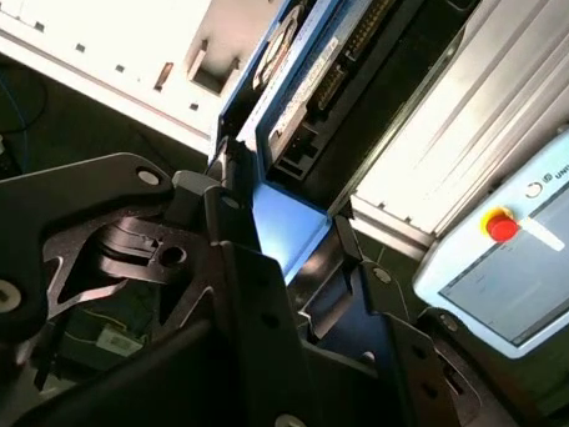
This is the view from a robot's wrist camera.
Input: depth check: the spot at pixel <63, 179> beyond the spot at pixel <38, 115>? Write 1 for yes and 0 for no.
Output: 0
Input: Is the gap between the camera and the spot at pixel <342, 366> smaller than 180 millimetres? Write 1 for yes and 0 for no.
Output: 1
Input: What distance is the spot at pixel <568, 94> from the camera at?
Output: Approximately 532 millimetres
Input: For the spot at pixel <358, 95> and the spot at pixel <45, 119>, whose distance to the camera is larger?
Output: The spot at pixel <45, 119>
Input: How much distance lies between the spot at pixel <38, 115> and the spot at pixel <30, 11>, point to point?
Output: Approximately 954 millimetres
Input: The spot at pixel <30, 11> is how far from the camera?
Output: Approximately 433 millimetres
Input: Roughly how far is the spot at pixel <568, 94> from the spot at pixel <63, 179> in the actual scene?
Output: Approximately 565 millimetres
